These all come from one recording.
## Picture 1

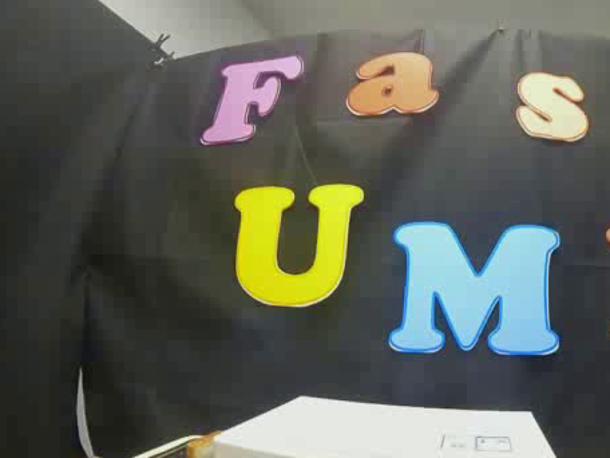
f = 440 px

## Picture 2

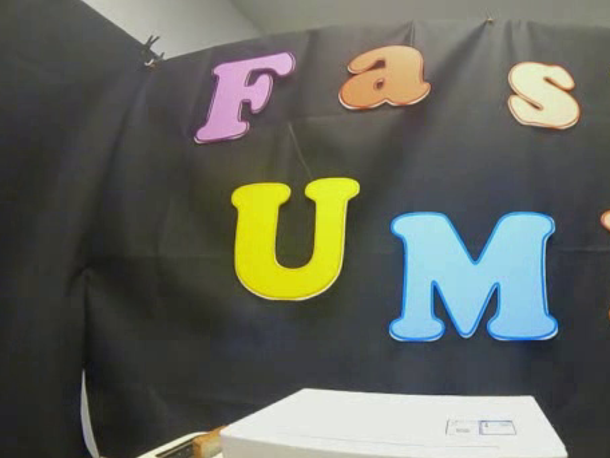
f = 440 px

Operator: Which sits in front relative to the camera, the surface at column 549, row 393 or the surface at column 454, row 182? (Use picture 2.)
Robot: Should be the surface at column 549, row 393.
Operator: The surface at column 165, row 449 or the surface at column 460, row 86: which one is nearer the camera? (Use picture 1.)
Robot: The surface at column 165, row 449 is nearer.
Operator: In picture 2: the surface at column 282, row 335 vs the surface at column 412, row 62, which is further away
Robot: I'd go with the surface at column 412, row 62.
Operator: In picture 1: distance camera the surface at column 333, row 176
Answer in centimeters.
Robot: About 105.4 cm from the camera.
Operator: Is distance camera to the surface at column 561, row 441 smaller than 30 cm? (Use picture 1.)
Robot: Nope
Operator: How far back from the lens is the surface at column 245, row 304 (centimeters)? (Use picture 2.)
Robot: I'd say 100.8 cm.
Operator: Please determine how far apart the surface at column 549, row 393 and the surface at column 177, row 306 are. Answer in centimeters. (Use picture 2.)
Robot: It comes to 89.1 cm.
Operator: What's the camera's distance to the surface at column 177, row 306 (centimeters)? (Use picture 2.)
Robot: It's roughly 106.8 cm from the lens.
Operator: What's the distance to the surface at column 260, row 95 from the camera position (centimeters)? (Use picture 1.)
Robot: Depth: 123.9 cm.
